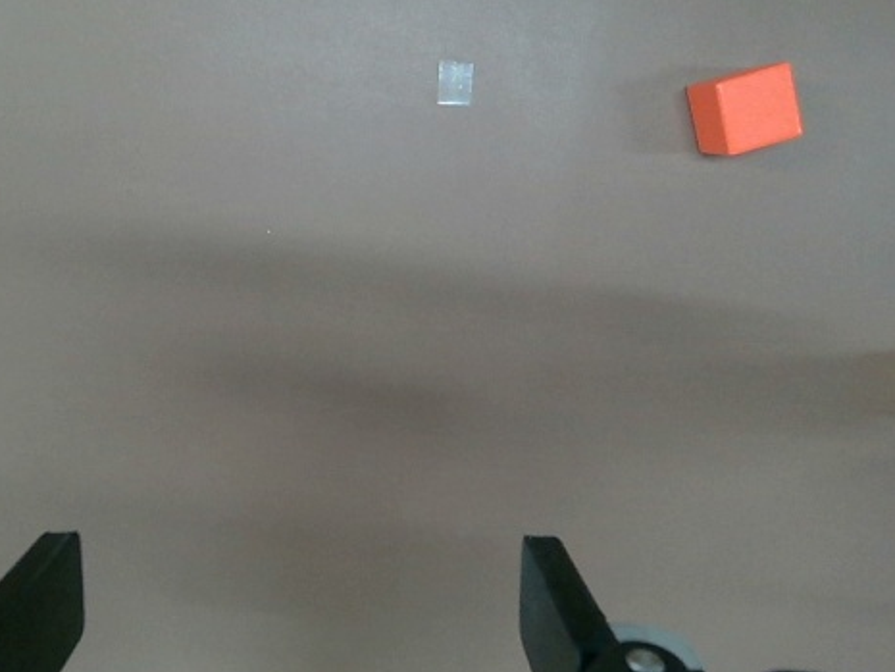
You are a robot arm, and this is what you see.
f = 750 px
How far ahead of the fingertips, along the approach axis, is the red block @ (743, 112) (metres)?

0.327 metres

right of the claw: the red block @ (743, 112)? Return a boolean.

True

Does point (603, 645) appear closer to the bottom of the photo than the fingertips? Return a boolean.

True

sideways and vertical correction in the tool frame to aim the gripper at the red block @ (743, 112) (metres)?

Right: 0.263 metres and up: 0.136 metres

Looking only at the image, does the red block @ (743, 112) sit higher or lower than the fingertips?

Higher

